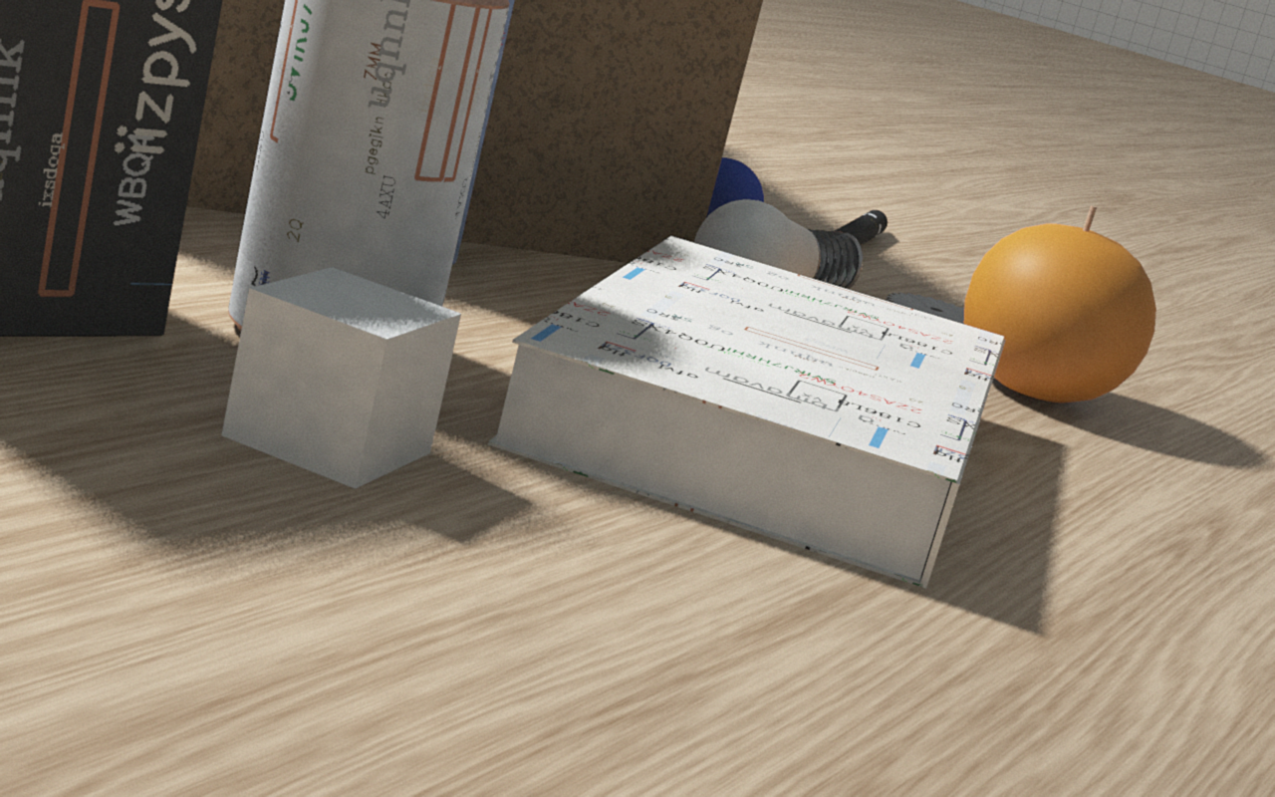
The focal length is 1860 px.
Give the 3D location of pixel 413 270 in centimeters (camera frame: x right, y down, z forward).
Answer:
(-6.8, -3.9, 56.7)

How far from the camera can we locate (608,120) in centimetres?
77.1

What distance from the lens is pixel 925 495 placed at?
51.5 cm

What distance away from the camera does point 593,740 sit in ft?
1.275

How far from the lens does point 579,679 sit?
414 mm

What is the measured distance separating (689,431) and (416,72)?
0.132 m

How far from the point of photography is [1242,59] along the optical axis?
119.74 inches

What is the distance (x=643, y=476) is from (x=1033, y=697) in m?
0.131

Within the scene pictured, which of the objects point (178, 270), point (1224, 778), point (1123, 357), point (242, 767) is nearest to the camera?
point (242, 767)

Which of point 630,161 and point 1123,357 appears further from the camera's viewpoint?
point 630,161

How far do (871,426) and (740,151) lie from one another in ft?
2.081

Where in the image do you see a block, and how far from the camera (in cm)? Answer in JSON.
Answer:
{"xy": [340, 375], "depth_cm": 48.1}

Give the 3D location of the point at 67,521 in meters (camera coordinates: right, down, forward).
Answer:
(-0.131, 0.028, 0.426)

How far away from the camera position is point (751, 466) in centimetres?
52.6

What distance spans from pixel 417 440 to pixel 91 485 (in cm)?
9.7

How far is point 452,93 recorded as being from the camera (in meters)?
0.551

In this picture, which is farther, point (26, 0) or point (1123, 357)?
point (1123, 357)

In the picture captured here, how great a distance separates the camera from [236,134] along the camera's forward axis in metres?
0.708
